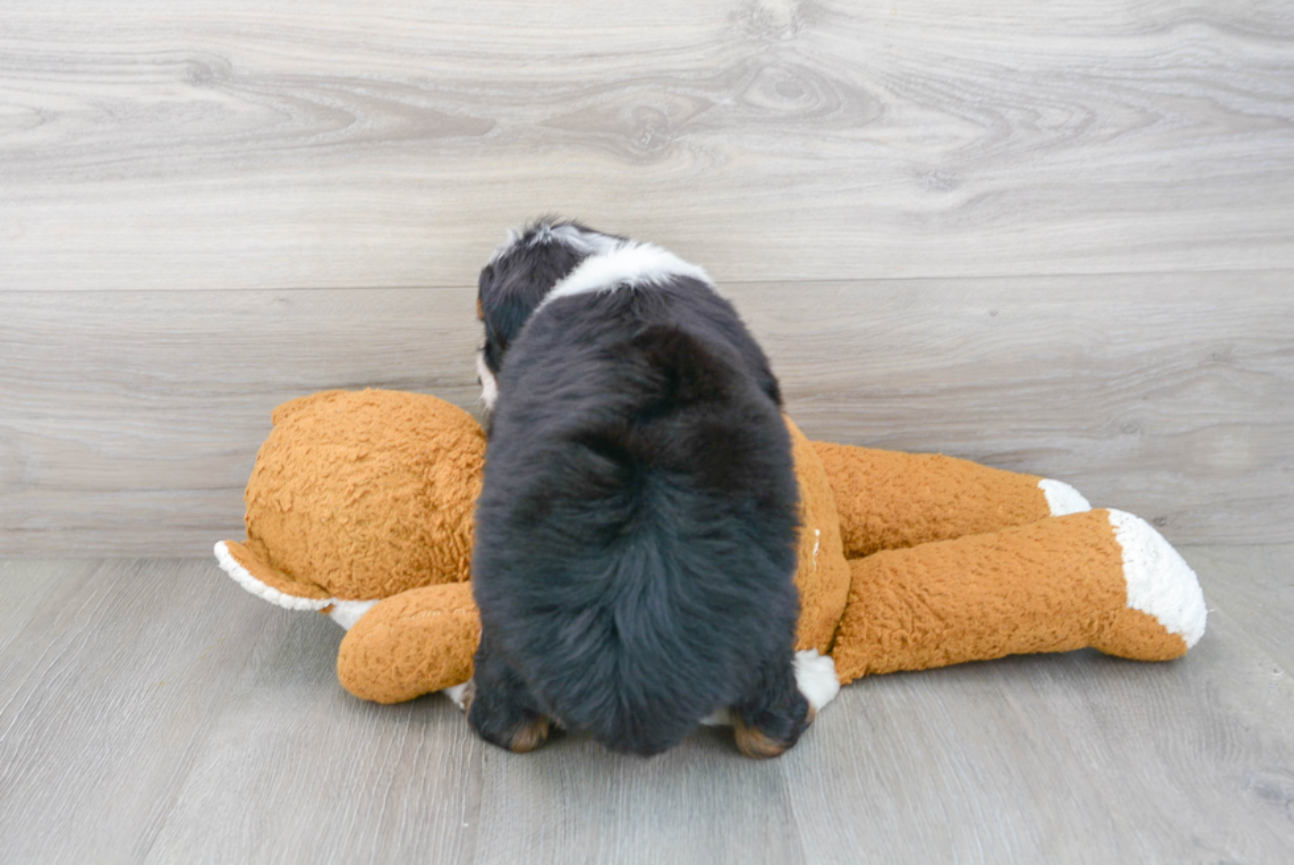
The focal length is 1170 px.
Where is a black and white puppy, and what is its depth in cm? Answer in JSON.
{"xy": [630, 506], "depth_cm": 59.7}
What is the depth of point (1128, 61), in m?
0.803
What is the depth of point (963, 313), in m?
0.855
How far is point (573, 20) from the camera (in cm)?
79.5
